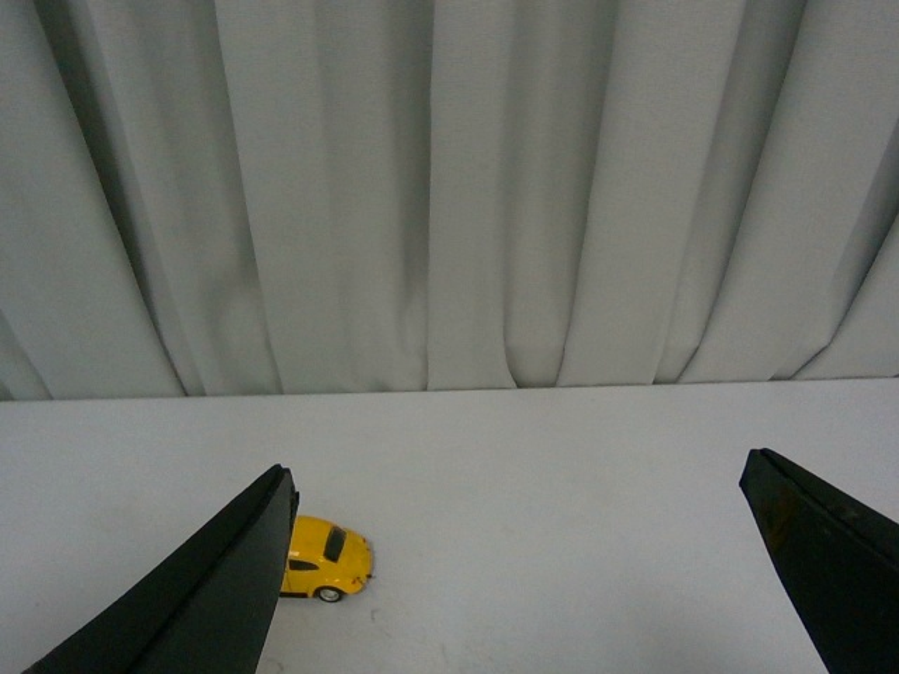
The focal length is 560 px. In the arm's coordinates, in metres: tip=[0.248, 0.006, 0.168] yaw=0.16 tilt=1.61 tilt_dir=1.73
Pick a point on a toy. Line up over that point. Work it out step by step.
Toy: pixel (329, 558)
Spot straight below the gripper: below the picture
Offset right in the picture ≈ -0.085 m
Offset up in the picture ≈ 0.160 m
Picture right, in the arm's axes = (cos(yaw), sin(yaw)) = (cos(0.16), sin(0.16)) = (0.987, 0.159)
Picture up, in the arm's axes = (-sin(yaw), cos(yaw)) = (-0.159, 0.987)
Move = offset right × picture right + offset up × picture up = -0.085 × (0.987, 0.159) + 0.160 × (-0.159, 0.987) = (-0.109, 0.144) m
Target = tip + move = (0.248, 0.006) + (-0.109, 0.144) = (0.139, 0.150) m
Distance to move = √((-0.109)² + 0.144²) = 0.181 m
Lined up already (within 0.02 m)? 0.181 ≥ 0.02, so no
